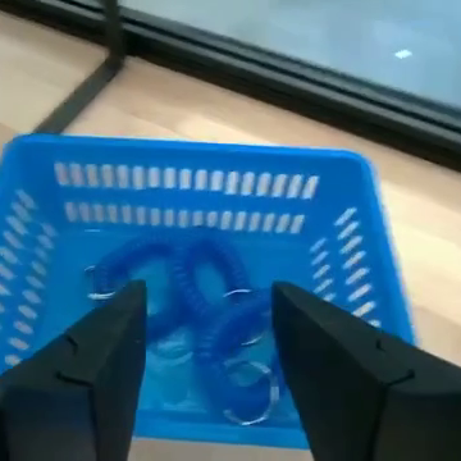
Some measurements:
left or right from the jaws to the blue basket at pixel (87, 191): Left.
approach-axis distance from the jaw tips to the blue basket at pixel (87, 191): 93 millimetres.
